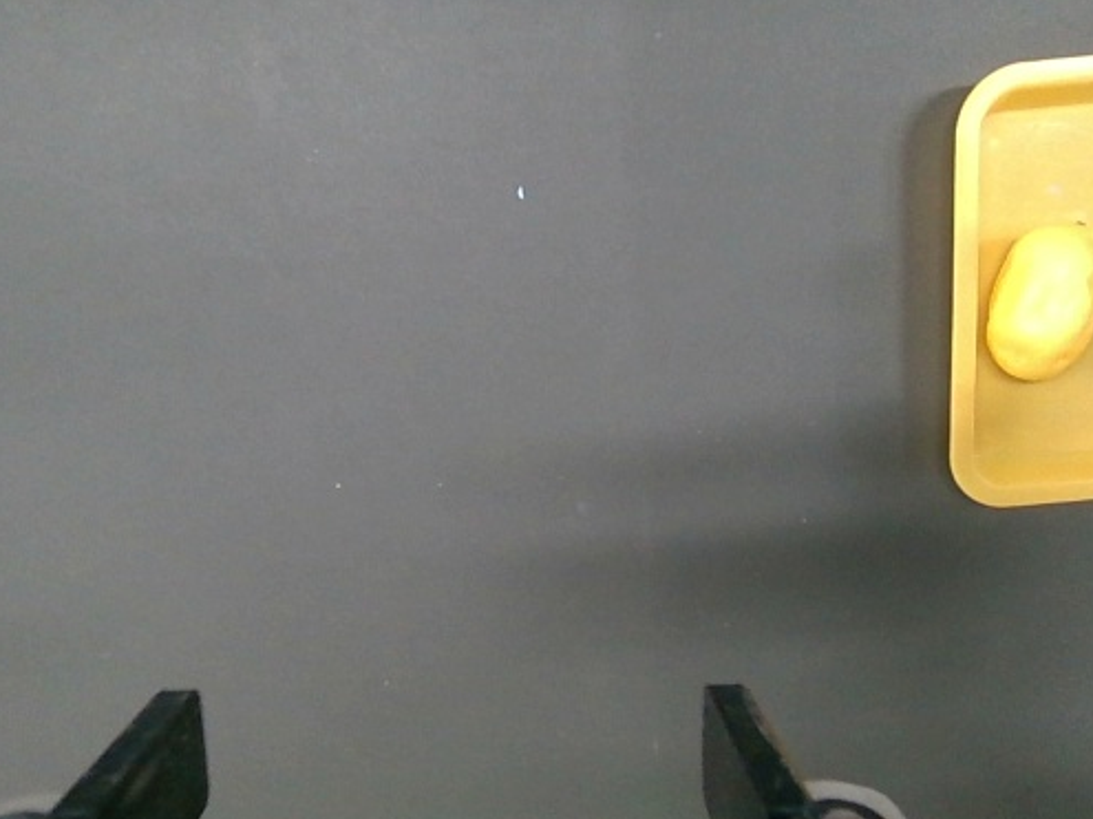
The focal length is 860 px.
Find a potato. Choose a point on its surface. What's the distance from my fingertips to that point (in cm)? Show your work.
Where the fingertips would meet: pixel (456, 743), depth ≈ 16.4 cm
Potato: pixel (1056, 279), depth ≈ 47.3 cm
Forward = object depth - fingertip depth = 47.3 - 16.4 = 30.9 cm
Right of the fingertips ≈ 31.5 cm
Down from the fingertips ≈ -14.1 cm
Distance = sqrt(forward^2 + right^2 + down^2) = sqrt(30.9^2 + 31.5^2 + (-14.1)^2) = 46.3 cm
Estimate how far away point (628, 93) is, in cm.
51.1
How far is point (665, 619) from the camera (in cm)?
58.5
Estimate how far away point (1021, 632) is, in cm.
58.6
